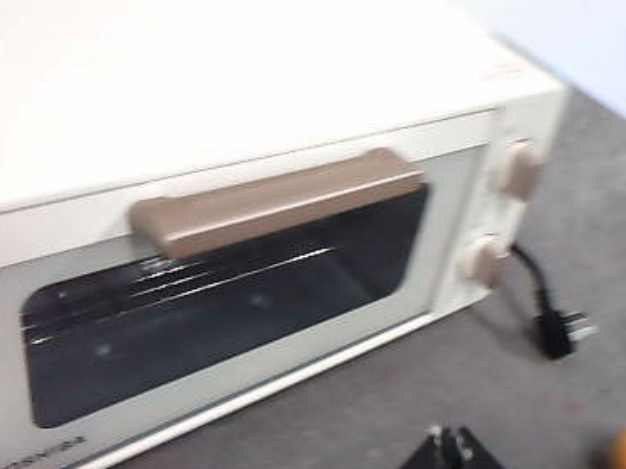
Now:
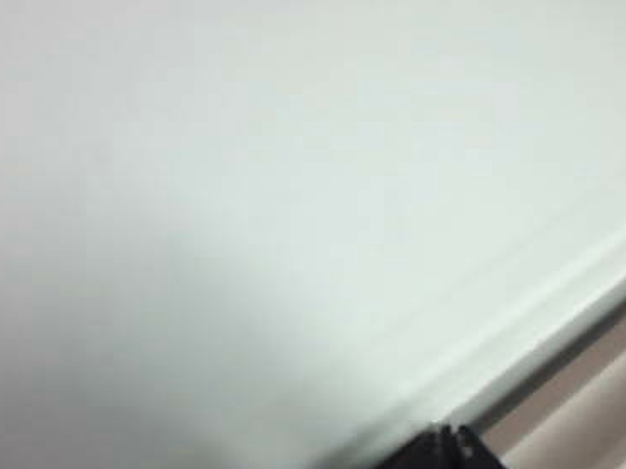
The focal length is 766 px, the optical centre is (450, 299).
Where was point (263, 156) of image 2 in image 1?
[191, 74]
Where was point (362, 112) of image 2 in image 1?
[242, 69]
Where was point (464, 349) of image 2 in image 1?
[270, 148]
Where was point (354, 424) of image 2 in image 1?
[216, 158]
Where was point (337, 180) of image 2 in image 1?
[225, 88]
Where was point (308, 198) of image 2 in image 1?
[210, 91]
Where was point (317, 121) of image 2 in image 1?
[219, 68]
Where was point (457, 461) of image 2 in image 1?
on the gripper
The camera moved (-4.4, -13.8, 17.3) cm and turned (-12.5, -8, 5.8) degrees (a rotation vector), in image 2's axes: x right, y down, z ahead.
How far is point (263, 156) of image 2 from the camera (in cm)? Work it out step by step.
Match in image 1: (191, 74)
Lens distortion: small
With the camera's turn undone = (191, 74) rotated by (12.5, 8, -5.8) degrees = (258, -85)
Disparity in y = -85 - 156 = -241 px
Pixels from centre = -85 - 299 = -384 px
Depth = (focal length × move down - pixels from centre × move ahead) / disparity = (766 × (-13.8) - (-384) × 17.3) / (-241) = (-10570.8 - (-6643.2)) / (-241) = -3927.6 / (-241) = 16.3 cm
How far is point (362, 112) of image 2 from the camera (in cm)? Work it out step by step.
Match in image 1: (242, 69)
Lens distortion: small
With the camera's turn undone = (242, 69) rotated by (12.5, 8, -5.8) degrees = (308, -99)
Disparity in y = -99 - 112 = -211 px
Pixels from centre = -99 - 299 = -398 px
Depth = (focal length × move down - pixels from centre × move ahead) / disparity = (766 × (-13.8) - (-398) × 17.3) / (-211) = (-10570.8 - (-6885.4)) / (-211) = -3685.4 / (-211) = 17.5 cm
